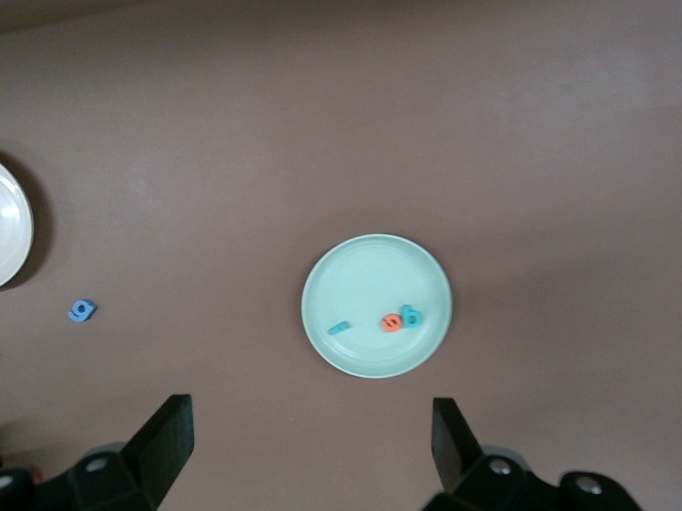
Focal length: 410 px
1. Point to the green plate, then give the depth in mm.
(x=363, y=277), 566 millimeters
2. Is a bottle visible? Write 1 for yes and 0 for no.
0
